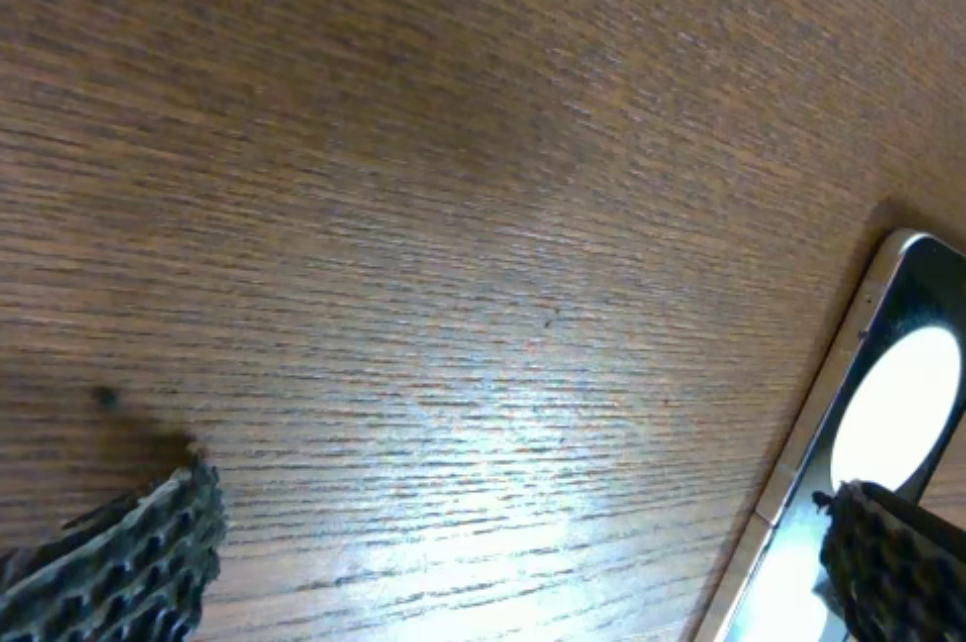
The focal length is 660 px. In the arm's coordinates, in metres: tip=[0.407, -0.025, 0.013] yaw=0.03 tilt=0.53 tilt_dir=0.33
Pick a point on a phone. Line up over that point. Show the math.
Phone: pixel (932, 307)
Spot straight below the gripper: (459, 430)
Gap right in the picture ≈ 0.129 m
Gap up in the picture ≈ 0.003 m
Picture right, in the arm's axes = (cos(yaw), sin(yaw)) = (cos(0.03), sin(0.03)) = (1.000, 0.030)
Picture up, in the arm's axes = (-sin(yaw), cos(yaw)) = (-0.030, 1.000)
Move = gap right · picture right + gap up · picture up = 0.129 · (1.000, 0.030) + 0.003 · (-0.030, 1.000) = (0.129, 0.007) m
New position = tip + move = (0.407, -0.025) + (0.129, 0.007) = (0.536, -0.018) m
Distance to move = √(0.129² + 0.007²) = 0.129 m
Lined up before moving (within 0.02 m)? 0.129 ≥ 0.02, so no
